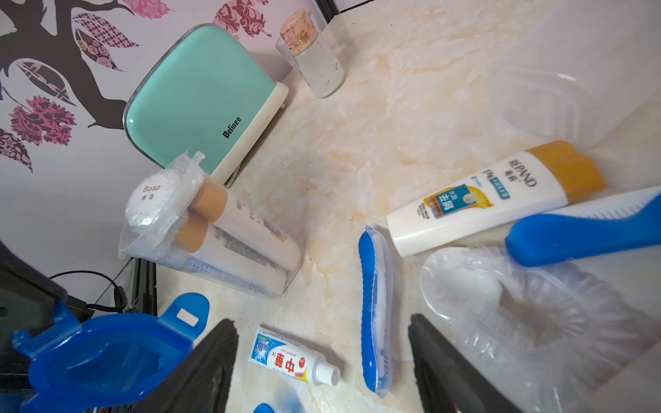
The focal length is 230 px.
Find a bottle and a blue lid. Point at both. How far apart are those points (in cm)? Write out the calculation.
Bottle: at (547, 177), depth ~ 13.9 cm
Blue lid: at (104, 360), depth ~ 14.4 cm
Offset in the image plane ~ 29.1 cm
Depth offset = 14.4 - 13.9 = 0.5 cm
Distance = sqrt(offset in the image plane**2 + depth offset**2) = sqrt(29.1**2 + 0.5**2) = 29.1 cm
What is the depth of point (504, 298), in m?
0.131
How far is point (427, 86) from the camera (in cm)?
27.4
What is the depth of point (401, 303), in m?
0.172
